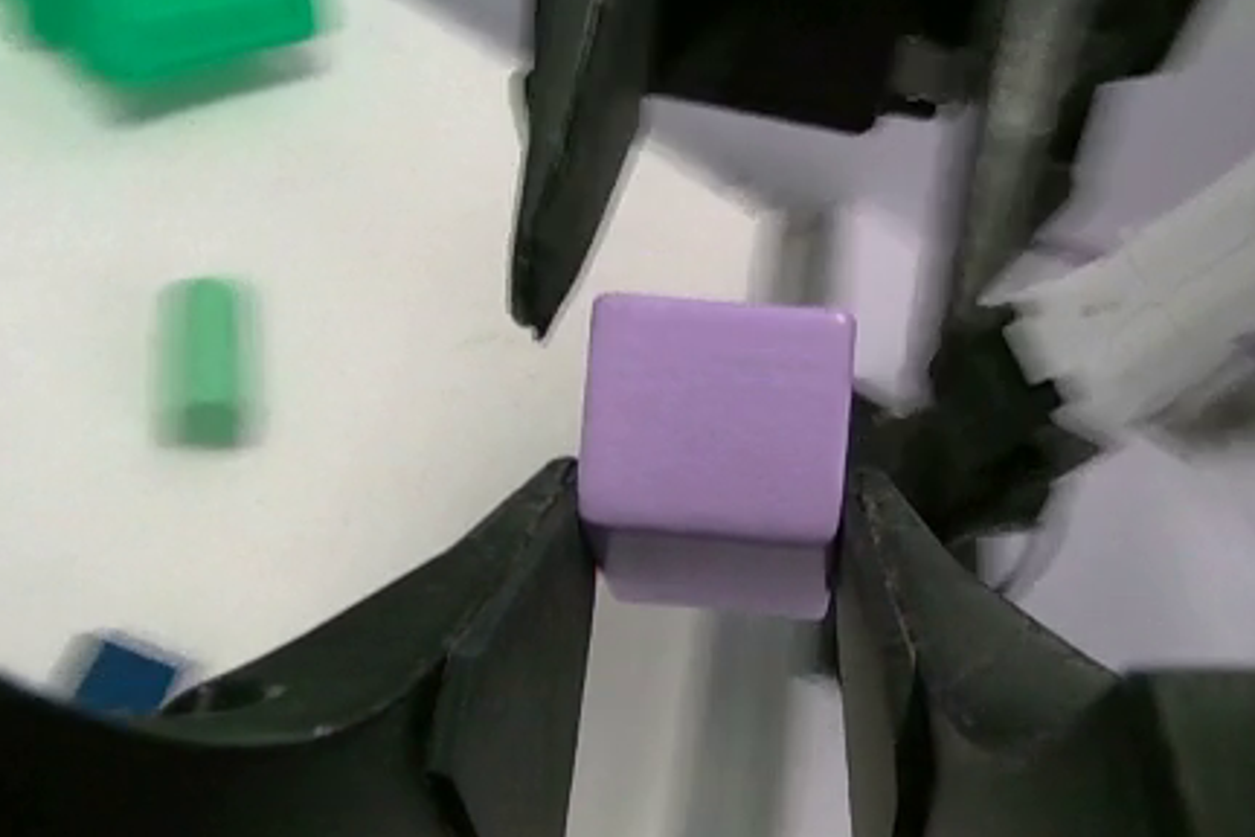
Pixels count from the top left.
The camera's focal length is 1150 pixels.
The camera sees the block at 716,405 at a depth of 132 millimeters.
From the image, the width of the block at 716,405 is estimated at 30 millimeters.
